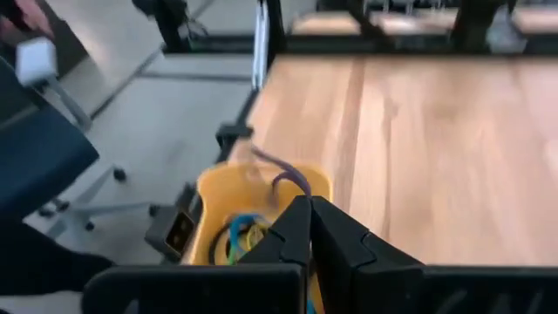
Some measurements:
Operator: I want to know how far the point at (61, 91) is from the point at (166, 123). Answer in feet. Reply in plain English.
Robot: approx 2.4 feet
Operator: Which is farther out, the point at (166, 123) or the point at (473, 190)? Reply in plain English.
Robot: The point at (166, 123), I'd say.
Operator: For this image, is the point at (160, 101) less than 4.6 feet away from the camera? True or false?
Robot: false
